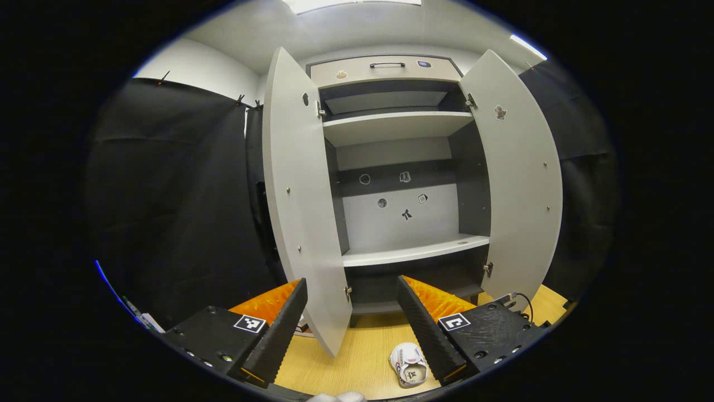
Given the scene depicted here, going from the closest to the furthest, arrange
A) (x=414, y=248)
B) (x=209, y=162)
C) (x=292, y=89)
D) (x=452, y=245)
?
(x=292, y=89)
(x=452, y=245)
(x=414, y=248)
(x=209, y=162)

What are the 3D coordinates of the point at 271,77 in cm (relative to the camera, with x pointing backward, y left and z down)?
(-19.1, 13.4, -22.7)

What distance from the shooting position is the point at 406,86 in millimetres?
462

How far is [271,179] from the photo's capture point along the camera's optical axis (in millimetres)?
203

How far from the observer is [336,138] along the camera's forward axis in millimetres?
580

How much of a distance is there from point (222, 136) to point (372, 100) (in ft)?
2.645

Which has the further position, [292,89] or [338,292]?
[338,292]

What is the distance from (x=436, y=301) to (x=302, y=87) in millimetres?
459

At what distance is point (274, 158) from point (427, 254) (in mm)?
439

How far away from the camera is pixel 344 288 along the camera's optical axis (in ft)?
1.451

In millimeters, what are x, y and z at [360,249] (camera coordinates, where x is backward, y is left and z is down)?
(-673, -16, 205)

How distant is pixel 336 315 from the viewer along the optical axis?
33.3 centimetres

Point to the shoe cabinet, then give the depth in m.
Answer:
[399,184], 0.704 m

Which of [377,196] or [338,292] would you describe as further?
[377,196]

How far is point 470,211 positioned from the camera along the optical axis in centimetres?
56.4

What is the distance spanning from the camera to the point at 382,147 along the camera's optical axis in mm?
695

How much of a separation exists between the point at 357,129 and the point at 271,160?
390mm

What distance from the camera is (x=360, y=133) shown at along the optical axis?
0.568 m
